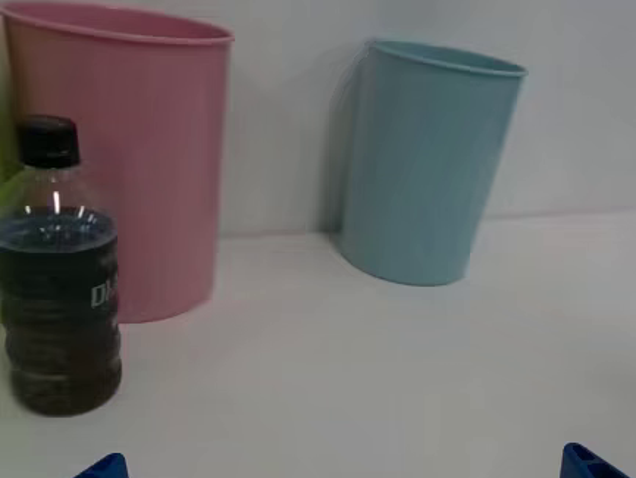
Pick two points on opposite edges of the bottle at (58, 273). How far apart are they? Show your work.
Real size ≈ 18.5 cm
Opposite edges: (52, 116), (64, 416)
Apparent size = √((64 − 52)² + (416 − 116)²) = 300 px
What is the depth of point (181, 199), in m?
0.452
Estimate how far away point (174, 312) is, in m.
0.502
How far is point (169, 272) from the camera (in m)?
0.478
